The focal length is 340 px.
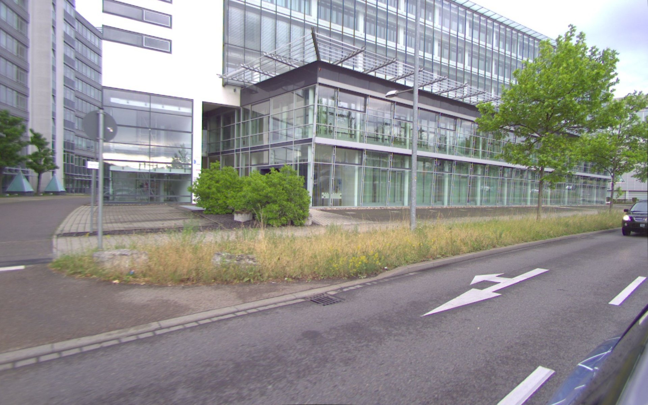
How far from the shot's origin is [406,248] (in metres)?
8.31

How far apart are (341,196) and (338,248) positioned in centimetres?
1718

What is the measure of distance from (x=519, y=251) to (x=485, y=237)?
1246mm

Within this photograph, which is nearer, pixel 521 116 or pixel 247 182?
pixel 247 182

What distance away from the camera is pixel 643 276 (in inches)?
264

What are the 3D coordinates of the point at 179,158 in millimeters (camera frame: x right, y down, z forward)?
(-11747, -3210, 28089)

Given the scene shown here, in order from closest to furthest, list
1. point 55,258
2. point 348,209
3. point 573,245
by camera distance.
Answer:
point 55,258 → point 573,245 → point 348,209

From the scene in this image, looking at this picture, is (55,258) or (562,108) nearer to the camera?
(55,258)

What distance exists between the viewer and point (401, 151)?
24.9 m

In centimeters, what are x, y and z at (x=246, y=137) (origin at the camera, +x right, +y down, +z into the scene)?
(-677, -550, 3123)

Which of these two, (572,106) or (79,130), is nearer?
(572,106)

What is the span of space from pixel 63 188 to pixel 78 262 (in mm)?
62367

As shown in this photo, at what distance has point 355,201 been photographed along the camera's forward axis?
78.5 feet

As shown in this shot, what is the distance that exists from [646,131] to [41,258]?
107 feet

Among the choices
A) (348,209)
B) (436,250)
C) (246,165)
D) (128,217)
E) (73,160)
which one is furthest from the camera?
(73,160)

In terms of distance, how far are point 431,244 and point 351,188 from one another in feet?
51.9

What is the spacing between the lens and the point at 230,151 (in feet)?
91.6

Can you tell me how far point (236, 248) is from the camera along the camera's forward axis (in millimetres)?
7275

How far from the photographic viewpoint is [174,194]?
28.8 metres

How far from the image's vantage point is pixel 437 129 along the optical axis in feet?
90.0

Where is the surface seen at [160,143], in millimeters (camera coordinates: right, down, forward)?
(-12266, -4104, 25863)

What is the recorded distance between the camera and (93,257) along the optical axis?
629 centimetres

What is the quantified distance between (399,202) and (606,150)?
14379 millimetres
